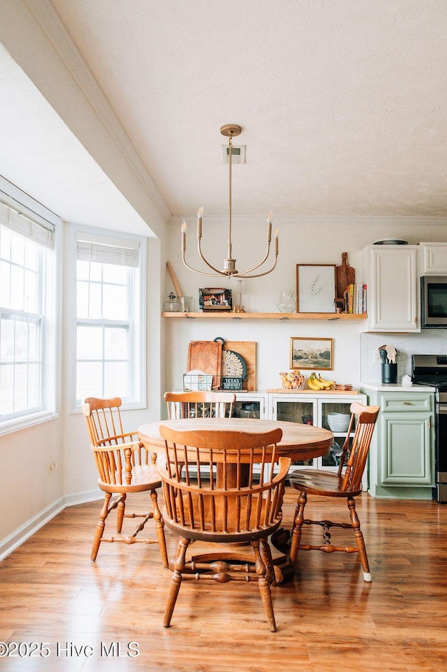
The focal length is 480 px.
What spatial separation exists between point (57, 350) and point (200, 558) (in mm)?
2049

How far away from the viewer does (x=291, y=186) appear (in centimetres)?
404

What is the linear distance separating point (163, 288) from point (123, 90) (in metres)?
2.42

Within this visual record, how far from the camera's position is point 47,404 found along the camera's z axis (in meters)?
3.68

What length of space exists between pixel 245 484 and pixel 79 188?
2.25 metres

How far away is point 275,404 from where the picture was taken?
4.51 m

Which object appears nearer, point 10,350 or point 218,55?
point 218,55

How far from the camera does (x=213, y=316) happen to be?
4721 mm

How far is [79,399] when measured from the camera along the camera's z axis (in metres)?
4.02

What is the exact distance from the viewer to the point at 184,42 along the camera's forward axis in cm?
211

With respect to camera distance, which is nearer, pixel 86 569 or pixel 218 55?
pixel 218 55

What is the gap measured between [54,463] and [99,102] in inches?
101

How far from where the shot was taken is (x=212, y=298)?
15.7ft

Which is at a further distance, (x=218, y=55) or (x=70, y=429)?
(x=70, y=429)

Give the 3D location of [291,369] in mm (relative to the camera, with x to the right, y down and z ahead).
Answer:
(705, 341, 4922)

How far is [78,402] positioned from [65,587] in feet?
5.73

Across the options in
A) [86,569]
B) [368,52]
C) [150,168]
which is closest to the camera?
[368,52]

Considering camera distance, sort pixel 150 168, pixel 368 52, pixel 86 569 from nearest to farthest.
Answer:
1. pixel 368 52
2. pixel 86 569
3. pixel 150 168

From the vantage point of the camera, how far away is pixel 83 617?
2.20 metres

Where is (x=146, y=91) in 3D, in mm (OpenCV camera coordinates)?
(-411, -1305, 2529)

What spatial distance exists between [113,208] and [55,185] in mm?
544

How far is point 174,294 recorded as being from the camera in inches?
192

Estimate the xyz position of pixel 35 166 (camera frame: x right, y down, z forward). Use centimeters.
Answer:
(-109, -98, 276)
